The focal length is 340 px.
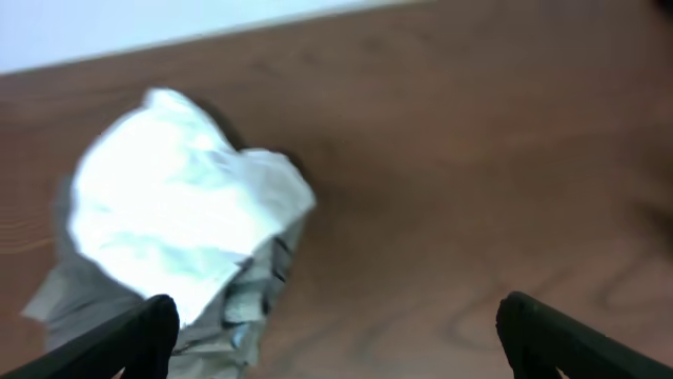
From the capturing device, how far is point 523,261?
436 millimetres

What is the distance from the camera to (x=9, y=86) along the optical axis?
0.598 meters

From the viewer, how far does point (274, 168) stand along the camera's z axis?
1.300ft

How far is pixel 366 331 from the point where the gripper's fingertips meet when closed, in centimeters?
34.8

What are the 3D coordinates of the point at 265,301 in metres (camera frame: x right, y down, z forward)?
(-0.083, 0.125, 0.381)

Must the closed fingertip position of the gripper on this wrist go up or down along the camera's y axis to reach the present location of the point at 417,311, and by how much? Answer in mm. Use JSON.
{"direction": "down", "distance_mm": 116}

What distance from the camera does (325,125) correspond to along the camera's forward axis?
53.3 centimetres

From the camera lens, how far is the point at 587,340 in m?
0.065

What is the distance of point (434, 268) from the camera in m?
0.438

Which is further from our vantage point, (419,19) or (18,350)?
(419,19)

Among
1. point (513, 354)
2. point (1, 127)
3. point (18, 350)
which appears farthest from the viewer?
point (1, 127)

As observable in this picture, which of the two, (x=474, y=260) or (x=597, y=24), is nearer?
(x=474, y=260)

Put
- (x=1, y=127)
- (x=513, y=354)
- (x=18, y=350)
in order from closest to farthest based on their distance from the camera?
(x=513, y=354), (x=18, y=350), (x=1, y=127)

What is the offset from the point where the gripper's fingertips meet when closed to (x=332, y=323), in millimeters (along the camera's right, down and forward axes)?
(-8, 131, 323)

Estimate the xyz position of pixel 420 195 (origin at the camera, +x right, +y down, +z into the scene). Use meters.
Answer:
(0.113, 0.008, 0.479)

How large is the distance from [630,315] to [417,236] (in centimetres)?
26.4

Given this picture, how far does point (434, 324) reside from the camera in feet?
1.352

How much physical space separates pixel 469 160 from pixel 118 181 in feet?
1.487

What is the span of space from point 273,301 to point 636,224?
0.480 meters

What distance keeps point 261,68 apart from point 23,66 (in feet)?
1.449

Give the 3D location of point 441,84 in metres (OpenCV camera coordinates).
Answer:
(0.164, -0.170, 0.553)

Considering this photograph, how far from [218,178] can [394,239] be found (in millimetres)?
236

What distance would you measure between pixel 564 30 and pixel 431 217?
428mm

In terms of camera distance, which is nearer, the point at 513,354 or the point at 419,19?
the point at 513,354

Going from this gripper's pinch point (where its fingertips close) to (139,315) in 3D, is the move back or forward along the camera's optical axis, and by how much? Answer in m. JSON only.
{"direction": "back", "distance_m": 0.017}

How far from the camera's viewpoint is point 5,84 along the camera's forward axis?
601mm

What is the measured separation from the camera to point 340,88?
56.0 cm
